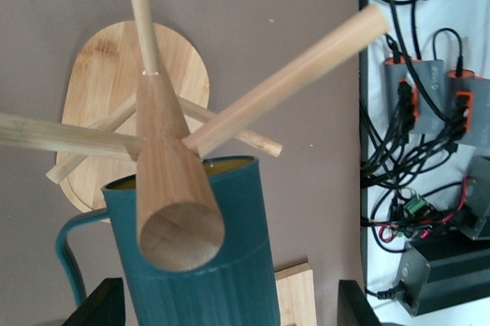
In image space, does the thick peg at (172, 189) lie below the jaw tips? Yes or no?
no
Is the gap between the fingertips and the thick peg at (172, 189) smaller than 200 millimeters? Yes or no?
yes
